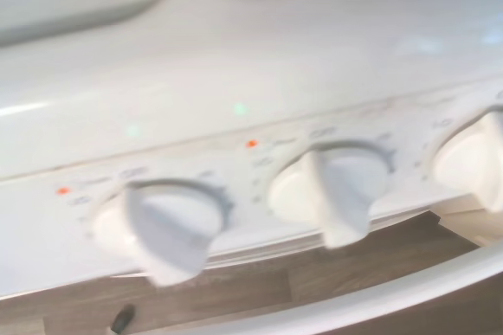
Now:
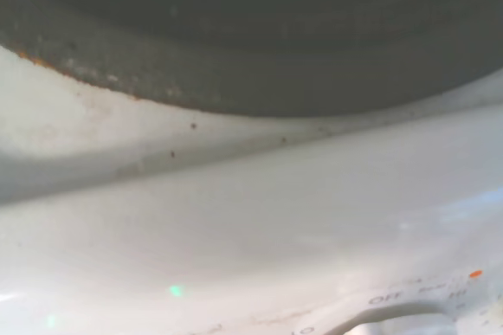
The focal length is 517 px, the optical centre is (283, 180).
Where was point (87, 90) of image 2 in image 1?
out of view
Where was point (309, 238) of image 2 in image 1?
[470, 19]
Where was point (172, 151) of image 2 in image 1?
out of view
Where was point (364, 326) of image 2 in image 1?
[493, 114]
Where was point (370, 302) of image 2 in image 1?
[498, 95]
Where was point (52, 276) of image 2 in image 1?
[301, 38]
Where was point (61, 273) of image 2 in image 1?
[307, 37]
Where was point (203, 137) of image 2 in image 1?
out of view
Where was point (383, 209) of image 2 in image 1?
out of view
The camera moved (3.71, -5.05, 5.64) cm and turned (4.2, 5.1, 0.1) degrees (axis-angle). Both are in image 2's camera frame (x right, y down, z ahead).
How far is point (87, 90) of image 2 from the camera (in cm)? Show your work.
In image 1: out of view, so can't triangulate
Estimated depth: about 12.1 cm
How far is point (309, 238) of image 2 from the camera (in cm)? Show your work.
In image 1: (470, 19)
Lens distortion: small
Without the rotation = (470, 19) rotated by (-4.2, -5.1, -0.1) degrees = (416, 63)
Disparity in y = 63 - 238 = -175 px
Pixels from centre = 63 - 180 = -117 px
Depth = (focal length * move down - pixels from centre * move ahead) / disparity = (517 * (-5.05) - (-117) * 5.64) / (-175) = (-2610.85 - (-659.88)) / (-175) = -1950.97 / (-175) = 11.1 cm
